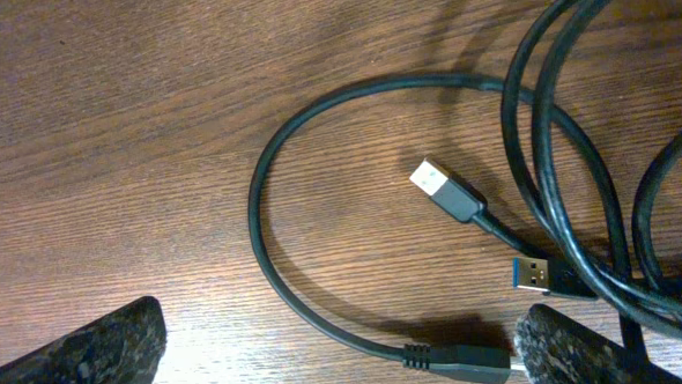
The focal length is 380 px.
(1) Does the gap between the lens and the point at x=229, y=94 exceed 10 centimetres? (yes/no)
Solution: Yes.
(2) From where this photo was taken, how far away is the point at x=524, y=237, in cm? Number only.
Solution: 16
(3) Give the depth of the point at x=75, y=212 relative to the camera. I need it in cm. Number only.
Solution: 21
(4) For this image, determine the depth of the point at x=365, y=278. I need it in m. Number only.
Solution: 0.17
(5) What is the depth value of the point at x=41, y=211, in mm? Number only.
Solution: 212
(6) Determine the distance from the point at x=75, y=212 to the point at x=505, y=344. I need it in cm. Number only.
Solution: 23
